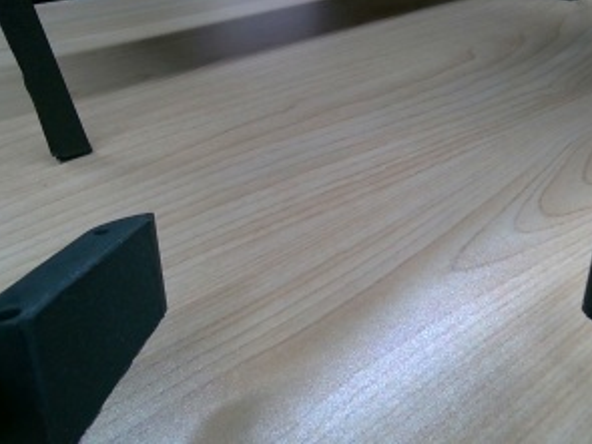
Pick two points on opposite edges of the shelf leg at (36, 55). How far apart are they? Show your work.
Actual size ≈ 2.0 cm
Edge pixels: (18, 63), (51, 49)
Apparent size = √((51 - 18)² + (63 - 49)²) = 36 px
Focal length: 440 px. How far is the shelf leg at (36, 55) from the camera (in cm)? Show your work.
Distance from the camera = focal length × actual size / apparent size = 440 × 2.0 / 36 = 24.4 cm
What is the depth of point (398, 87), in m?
0.36
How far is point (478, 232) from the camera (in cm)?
22.5
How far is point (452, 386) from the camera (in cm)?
16.0
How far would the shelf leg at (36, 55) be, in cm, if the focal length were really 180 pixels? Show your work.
Distance from the camera = focal length × actual size / apparent size = 180 × 2.0 / 36 = 10.0 cm
